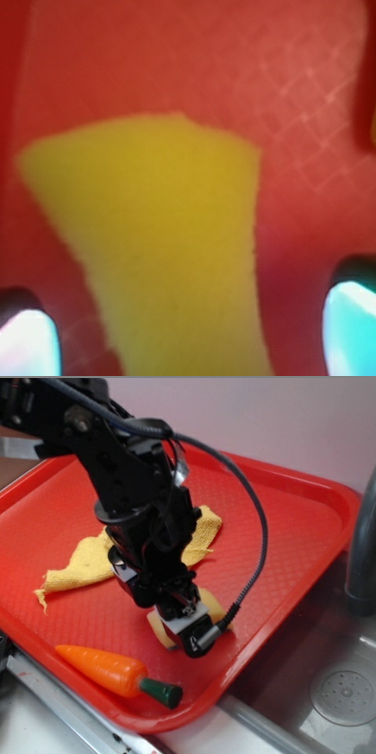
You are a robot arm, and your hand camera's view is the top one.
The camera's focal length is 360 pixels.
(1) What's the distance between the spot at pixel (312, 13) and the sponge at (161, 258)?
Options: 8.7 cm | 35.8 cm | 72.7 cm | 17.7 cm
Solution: 8.7 cm
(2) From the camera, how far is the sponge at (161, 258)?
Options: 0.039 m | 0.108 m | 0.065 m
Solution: 0.108 m
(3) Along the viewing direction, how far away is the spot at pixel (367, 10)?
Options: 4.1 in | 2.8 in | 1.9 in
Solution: 4.1 in
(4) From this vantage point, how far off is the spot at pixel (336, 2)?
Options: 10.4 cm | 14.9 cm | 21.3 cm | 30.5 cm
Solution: 10.4 cm
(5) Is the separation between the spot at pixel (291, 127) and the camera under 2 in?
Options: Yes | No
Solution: No
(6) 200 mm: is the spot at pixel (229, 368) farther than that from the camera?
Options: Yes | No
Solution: No
